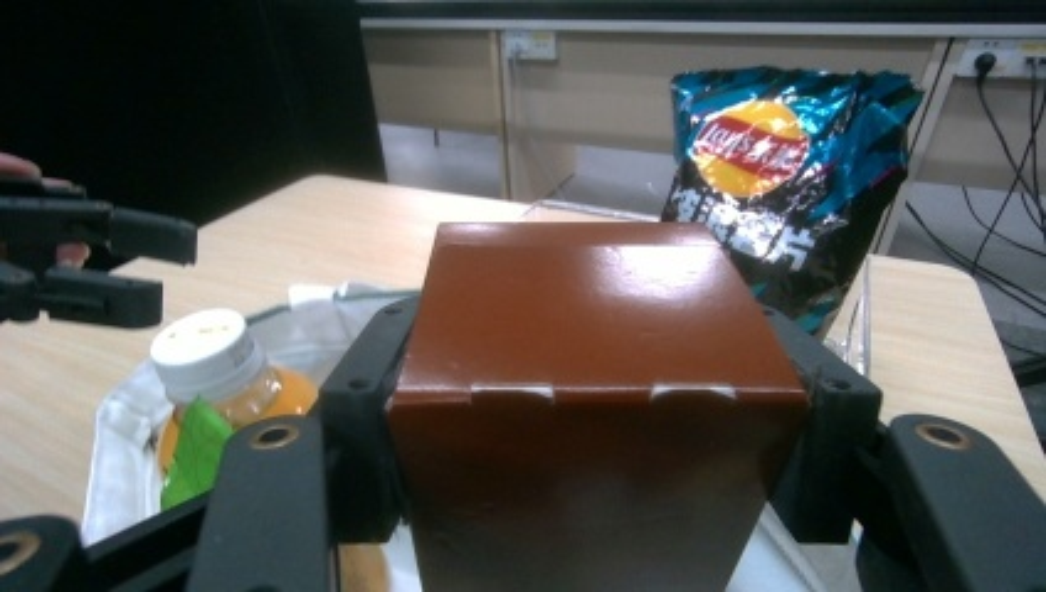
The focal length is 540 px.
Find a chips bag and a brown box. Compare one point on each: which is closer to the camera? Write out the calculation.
Chips bag: at (790, 134), depth ≈ 29.4 cm
Brown box: at (598, 408), depth ≈ 6.8 cm
Comparison: 6.8 < 29.4
Closer to the camera: brown box
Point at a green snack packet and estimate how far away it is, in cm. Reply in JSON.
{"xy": [205, 432], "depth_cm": 16.1}
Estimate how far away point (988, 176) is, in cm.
131.6
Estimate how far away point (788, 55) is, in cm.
137.0
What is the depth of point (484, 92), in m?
1.781
